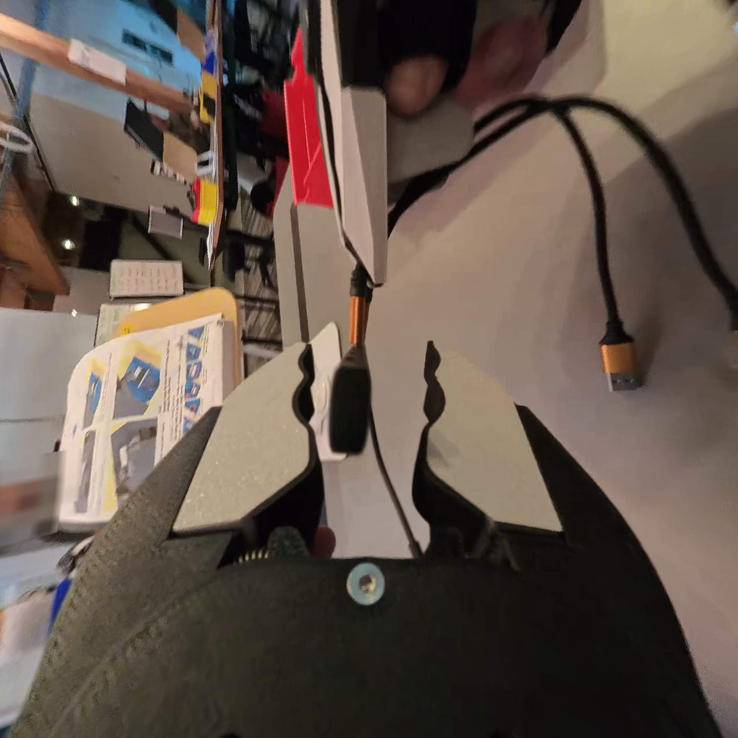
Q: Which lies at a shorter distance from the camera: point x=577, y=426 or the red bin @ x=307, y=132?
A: point x=577, y=426
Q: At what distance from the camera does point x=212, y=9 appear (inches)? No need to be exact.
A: approx. 111 in
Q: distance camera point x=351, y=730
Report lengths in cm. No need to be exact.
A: approx. 4 cm
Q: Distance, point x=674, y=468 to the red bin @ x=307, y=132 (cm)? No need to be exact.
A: approx. 54 cm
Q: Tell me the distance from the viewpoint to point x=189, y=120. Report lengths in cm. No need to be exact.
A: approx. 278 cm
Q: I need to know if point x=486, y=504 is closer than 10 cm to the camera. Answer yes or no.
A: yes
